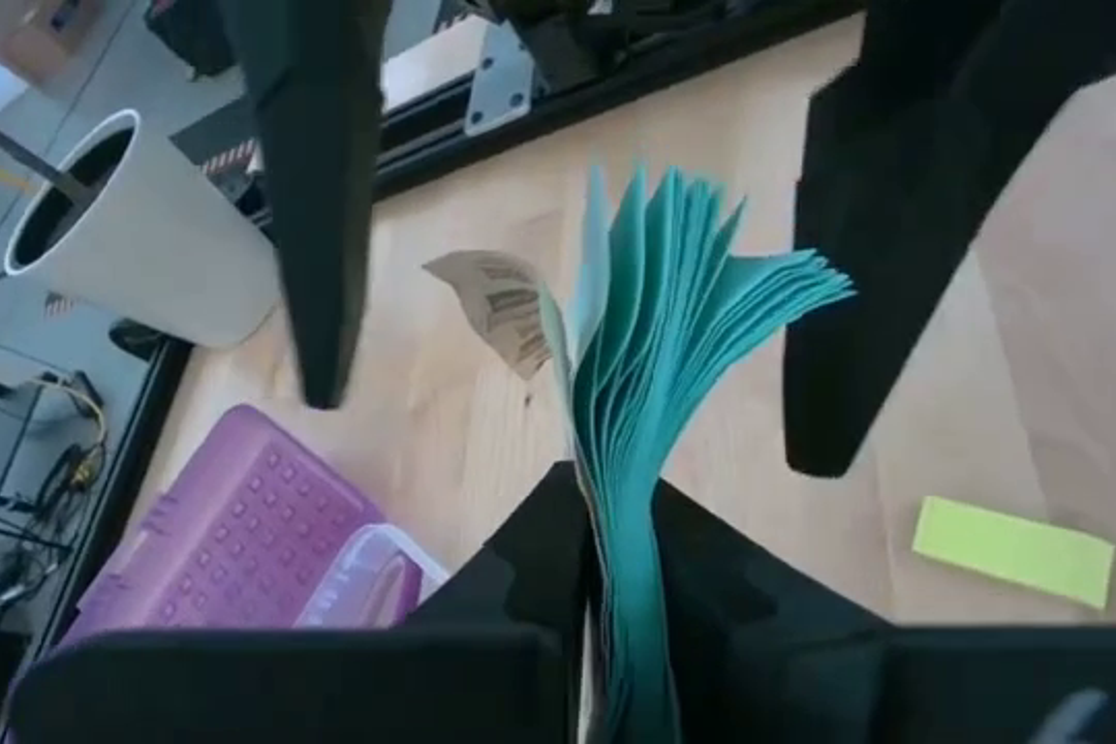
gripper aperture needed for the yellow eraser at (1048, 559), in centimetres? approx. 1.9 cm
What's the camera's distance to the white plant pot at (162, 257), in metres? approx. 0.436 m
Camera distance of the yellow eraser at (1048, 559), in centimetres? approx. 20.1 cm
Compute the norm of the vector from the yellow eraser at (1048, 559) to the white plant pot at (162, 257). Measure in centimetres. approx. 48.6 cm
